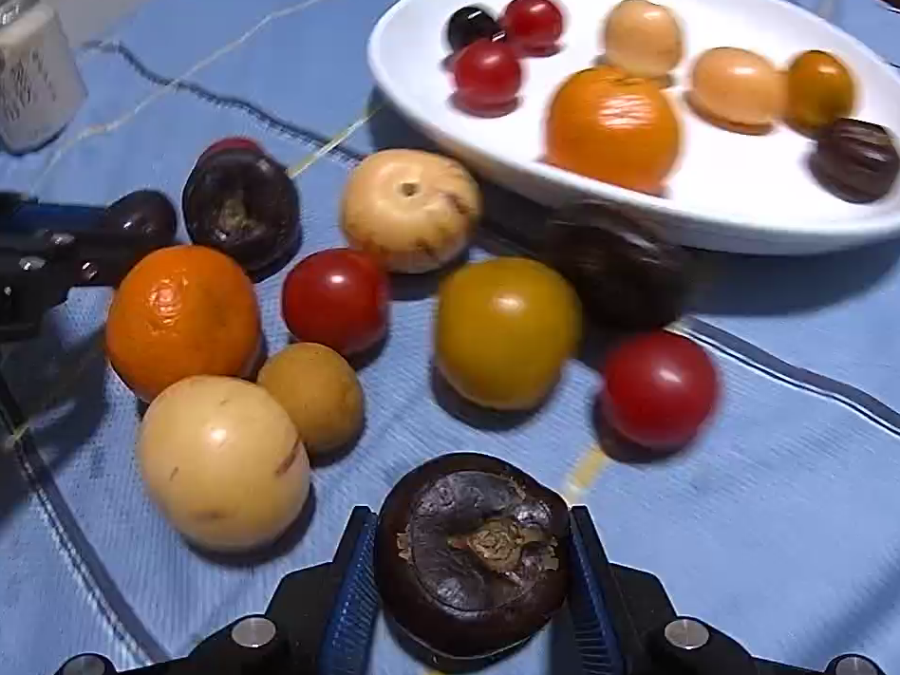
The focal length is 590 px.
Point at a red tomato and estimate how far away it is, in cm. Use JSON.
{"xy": [661, 390], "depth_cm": 13.3}
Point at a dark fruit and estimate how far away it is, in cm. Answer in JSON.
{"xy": [471, 557], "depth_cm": 10.5}
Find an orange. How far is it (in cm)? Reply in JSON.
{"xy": [181, 317], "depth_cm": 13.2}
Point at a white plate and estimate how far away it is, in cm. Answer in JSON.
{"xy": [740, 193], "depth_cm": 19.6}
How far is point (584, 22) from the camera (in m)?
0.278
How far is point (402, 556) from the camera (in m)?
0.104
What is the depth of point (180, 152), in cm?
23.9
